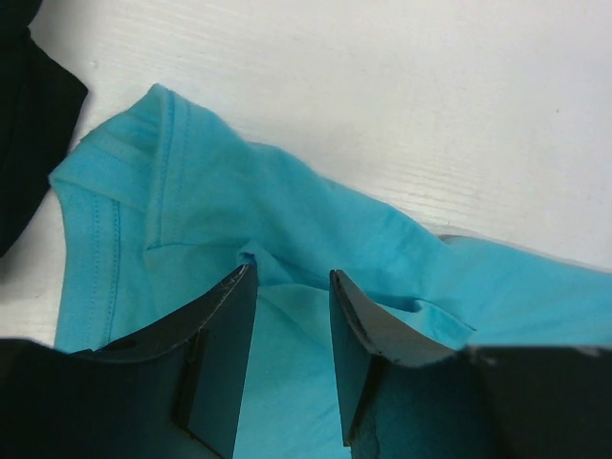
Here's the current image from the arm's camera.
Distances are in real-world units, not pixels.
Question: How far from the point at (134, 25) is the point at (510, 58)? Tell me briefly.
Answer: Close to 20.7 cm.

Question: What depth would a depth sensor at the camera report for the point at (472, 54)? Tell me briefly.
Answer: That's 21.5 cm.

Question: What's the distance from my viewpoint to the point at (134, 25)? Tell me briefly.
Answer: Close to 16.1 cm.

